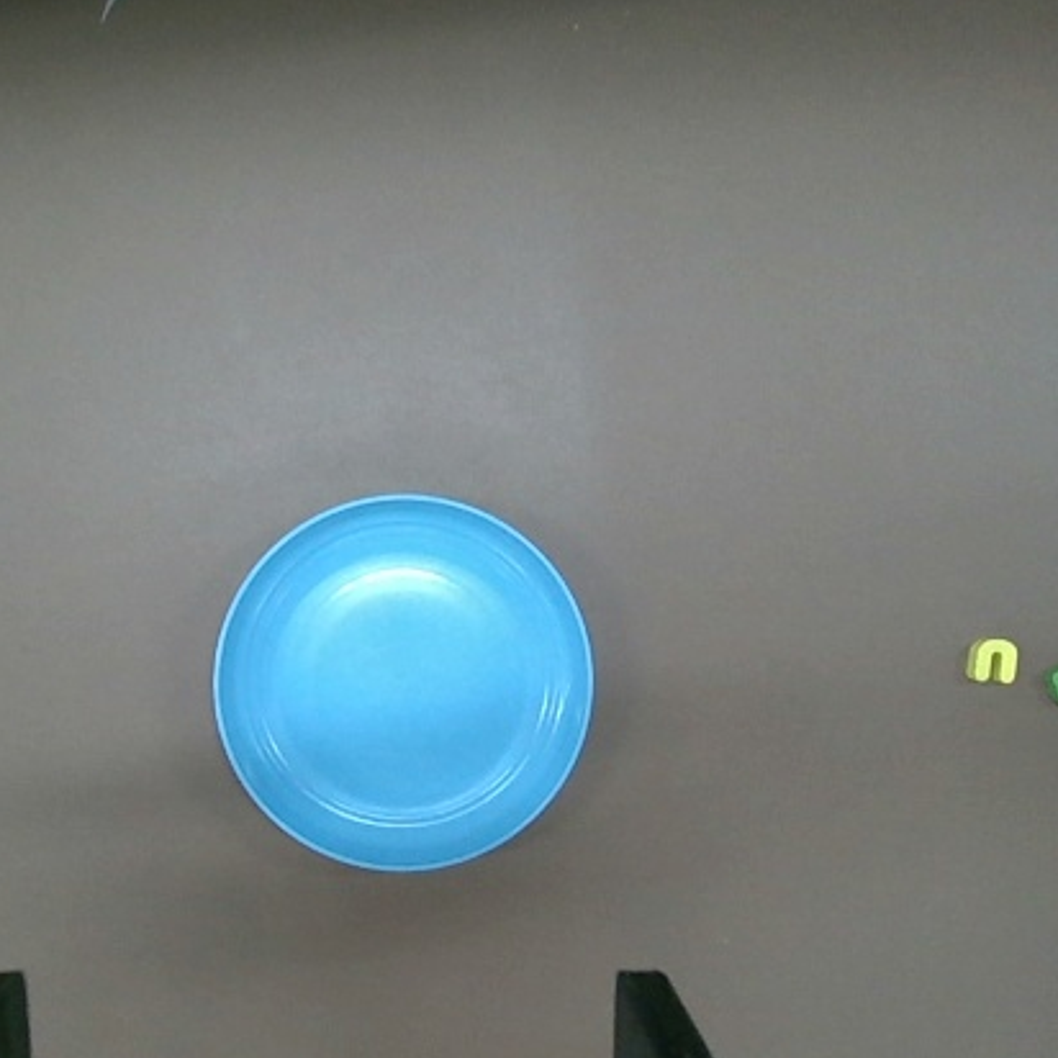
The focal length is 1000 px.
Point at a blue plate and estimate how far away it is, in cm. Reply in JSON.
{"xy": [407, 650], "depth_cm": 53.7}
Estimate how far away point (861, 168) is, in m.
0.533
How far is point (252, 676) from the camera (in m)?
0.528
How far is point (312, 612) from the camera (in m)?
0.534
